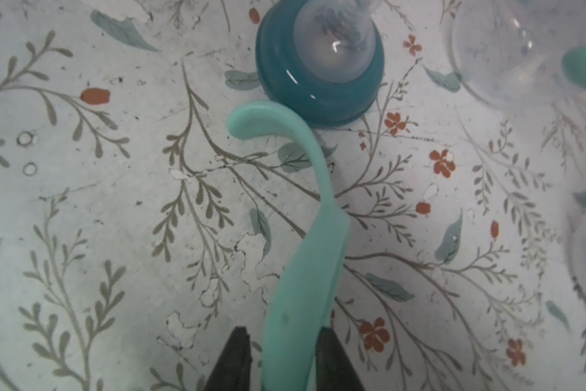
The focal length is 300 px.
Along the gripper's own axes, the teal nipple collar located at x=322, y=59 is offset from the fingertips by 1.6 cm to the right, 7.2 cm up and 7.9 cm forward.
